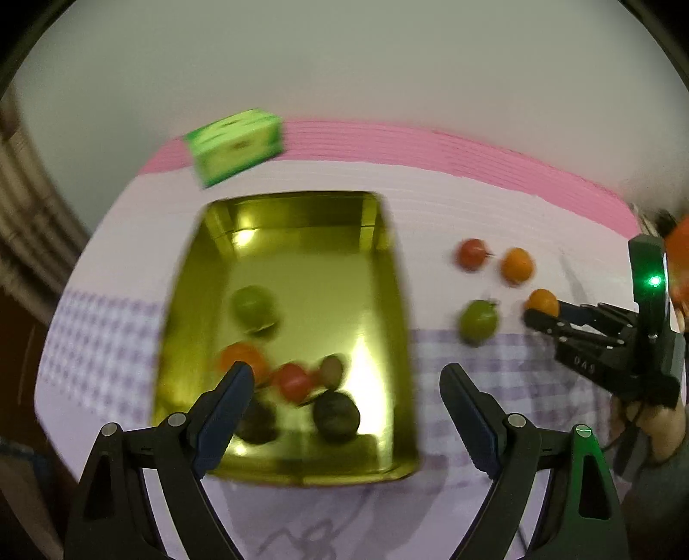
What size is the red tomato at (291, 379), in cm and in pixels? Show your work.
True size: about 2.7 cm
Endpoints: (280, 366), (306, 397)
Size in pixels = sqrt((306 - 280)^2 + (397 - 366)^2) = 40 px
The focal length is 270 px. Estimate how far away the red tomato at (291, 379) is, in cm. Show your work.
Depth = focal length * true size / size in pixels = 270 * 2.7 / 40 = 18.2 cm
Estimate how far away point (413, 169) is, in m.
0.344
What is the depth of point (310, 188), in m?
0.314
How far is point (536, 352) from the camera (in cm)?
20.9
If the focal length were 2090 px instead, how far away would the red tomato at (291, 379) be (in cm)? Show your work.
Depth = focal length * true size / size in pixels = 2090 * 2.7 / 40 = 141.1 cm
